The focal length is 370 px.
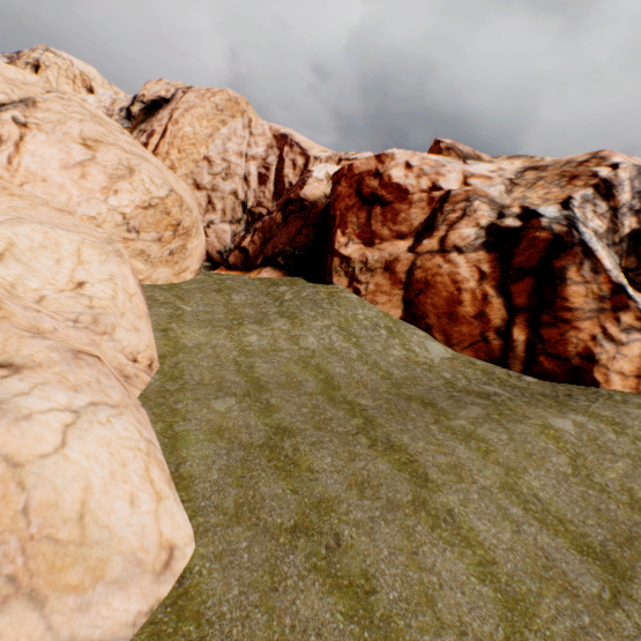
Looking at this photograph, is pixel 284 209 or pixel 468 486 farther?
pixel 284 209

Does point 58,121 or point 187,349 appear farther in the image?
point 58,121

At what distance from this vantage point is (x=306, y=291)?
25.0 m

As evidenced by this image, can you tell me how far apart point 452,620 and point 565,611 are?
8.61ft

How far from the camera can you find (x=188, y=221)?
24.6 meters

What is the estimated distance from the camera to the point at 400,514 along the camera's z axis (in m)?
9.12

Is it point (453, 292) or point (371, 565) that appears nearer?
point (371, 565)

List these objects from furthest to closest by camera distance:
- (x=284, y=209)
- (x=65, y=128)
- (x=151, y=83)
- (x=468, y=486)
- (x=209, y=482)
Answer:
1. (x=151, y=83)
2. (x=284, y=209)
3. (x=65, y=128)
4. (x=468, y=486)
5. (x=209, y=482)

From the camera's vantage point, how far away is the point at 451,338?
22677mm

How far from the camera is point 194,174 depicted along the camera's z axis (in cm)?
5577

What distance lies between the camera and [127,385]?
11.6m

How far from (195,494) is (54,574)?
341cm

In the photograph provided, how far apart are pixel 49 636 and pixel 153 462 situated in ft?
10.8

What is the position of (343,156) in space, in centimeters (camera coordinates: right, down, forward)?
(286, -2098, 4655)

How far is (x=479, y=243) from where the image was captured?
22235mm

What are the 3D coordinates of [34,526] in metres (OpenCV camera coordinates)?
(-4.43, 3.16, 5.60)

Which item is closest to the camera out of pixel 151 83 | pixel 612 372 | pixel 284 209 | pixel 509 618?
pixel 509 618

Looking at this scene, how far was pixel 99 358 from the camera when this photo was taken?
30.5ft

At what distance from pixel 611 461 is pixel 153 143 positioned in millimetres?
66472

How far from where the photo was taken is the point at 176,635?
5886 mm

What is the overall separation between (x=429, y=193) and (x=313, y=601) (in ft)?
78.6

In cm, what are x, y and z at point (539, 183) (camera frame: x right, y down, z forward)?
(1368, -866, 2360)

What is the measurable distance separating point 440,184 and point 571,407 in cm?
1629
